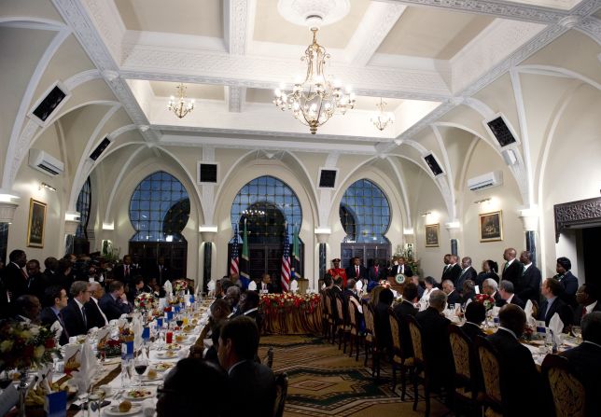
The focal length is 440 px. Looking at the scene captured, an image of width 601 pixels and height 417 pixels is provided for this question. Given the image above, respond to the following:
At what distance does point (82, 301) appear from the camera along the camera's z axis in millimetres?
5594

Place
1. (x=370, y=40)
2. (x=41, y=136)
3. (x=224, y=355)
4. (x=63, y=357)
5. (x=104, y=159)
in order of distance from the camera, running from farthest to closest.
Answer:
(x=104, y=159) > (x=41, y=136) > (x=370, y=40) > (x=63, y=357) > (x=224, y=355)

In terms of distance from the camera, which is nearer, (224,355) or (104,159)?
(224,355)

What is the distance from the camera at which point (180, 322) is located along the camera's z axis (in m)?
5.86

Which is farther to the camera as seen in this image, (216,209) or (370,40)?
(216,209)

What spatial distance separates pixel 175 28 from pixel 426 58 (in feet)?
16.6

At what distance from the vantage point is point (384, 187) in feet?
54.7

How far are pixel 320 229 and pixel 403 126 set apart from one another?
16.0 feet

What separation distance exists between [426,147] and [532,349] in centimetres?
877

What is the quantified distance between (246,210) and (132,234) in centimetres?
396

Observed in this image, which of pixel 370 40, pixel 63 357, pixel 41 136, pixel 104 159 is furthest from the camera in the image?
pixel 104 159

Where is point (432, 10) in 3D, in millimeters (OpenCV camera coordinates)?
(2201, -3298, 7344)

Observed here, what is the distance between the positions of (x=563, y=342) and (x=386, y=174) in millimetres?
12135

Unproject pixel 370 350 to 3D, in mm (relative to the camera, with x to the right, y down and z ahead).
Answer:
(1355, 2764, 8586)

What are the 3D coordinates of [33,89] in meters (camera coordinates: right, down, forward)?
(-4.23, -1.89, 6.98)

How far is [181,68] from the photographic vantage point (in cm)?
830

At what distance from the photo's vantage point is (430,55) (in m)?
9.10

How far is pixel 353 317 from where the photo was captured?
782cm

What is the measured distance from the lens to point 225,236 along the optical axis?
1528 centimetres

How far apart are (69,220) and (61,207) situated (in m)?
0.38

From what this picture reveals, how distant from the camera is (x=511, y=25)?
24.4ft

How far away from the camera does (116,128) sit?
10.9 m

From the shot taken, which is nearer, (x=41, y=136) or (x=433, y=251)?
(x=41, y=136)
